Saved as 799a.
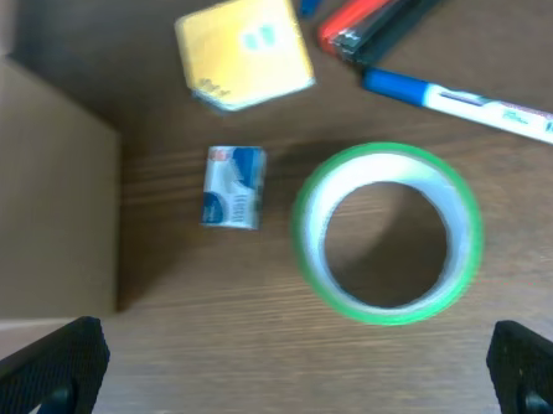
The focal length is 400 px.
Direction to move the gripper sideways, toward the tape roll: right.
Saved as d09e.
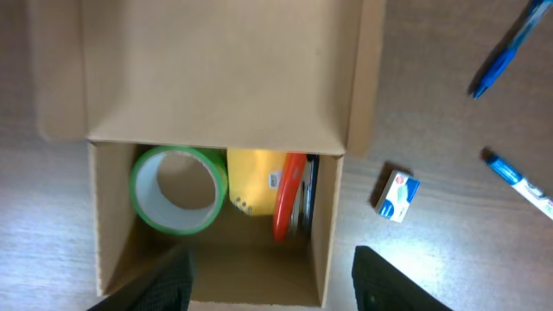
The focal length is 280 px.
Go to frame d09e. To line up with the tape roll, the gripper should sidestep left.
